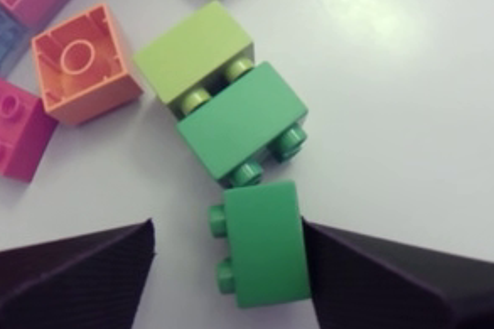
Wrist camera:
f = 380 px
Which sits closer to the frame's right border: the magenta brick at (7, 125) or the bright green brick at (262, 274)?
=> the bright green brick
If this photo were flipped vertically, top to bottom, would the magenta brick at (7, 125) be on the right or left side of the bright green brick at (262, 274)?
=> left
